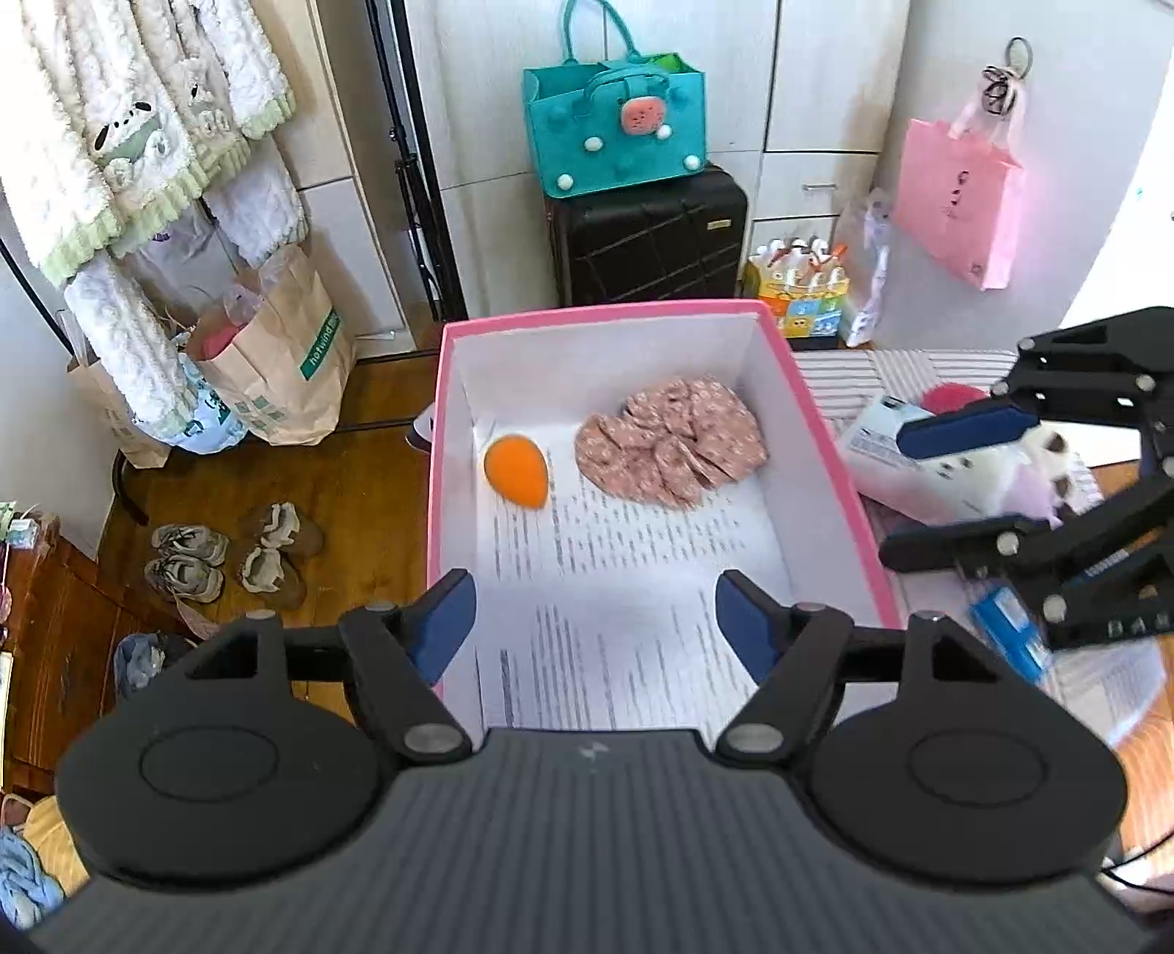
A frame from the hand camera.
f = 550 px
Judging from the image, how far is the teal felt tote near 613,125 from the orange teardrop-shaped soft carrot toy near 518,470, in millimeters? 668 mm
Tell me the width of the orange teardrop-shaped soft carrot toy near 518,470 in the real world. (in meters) 0.043 m
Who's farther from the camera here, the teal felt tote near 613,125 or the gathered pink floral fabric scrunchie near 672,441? the teal felt tote
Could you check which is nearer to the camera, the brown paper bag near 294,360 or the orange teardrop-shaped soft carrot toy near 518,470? the orange teardrop-shaped soft carrot toy
